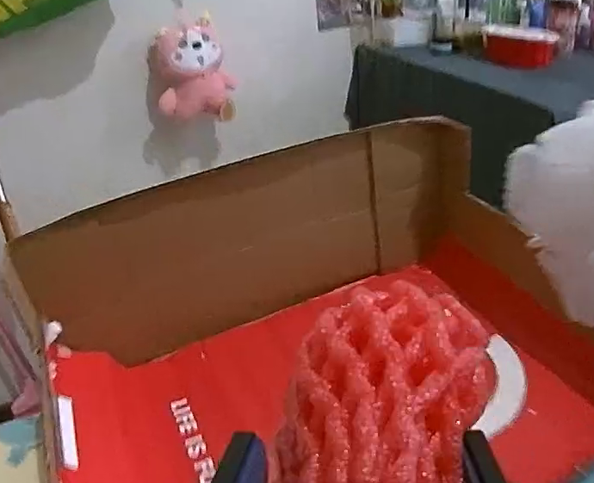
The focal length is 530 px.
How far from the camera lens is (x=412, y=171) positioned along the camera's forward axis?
434 mm

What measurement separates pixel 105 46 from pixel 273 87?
0.424 metres

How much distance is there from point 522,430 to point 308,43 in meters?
1.138

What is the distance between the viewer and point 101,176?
119.8cm

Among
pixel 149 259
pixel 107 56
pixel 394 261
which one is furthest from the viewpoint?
pixel 107 56

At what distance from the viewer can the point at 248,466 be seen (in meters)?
0.098

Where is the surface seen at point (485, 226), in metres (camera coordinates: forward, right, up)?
(0.412, 0.152, 0.014)

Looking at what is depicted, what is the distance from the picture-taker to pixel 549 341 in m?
0.352

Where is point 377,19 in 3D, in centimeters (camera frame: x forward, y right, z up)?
(124.1, 18.8, 56.5)

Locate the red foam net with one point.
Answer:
[378,455]

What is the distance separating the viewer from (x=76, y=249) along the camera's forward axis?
0.348m

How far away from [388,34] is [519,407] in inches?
44.04

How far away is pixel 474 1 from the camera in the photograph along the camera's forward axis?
1095 mm

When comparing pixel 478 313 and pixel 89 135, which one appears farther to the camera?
pixel 89 135

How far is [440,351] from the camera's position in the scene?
106 millimetres

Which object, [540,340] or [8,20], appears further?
[8,20]

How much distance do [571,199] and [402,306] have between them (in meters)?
0.071

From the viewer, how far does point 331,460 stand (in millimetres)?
92

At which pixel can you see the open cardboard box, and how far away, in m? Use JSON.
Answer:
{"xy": [227, 248], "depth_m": 0.399}
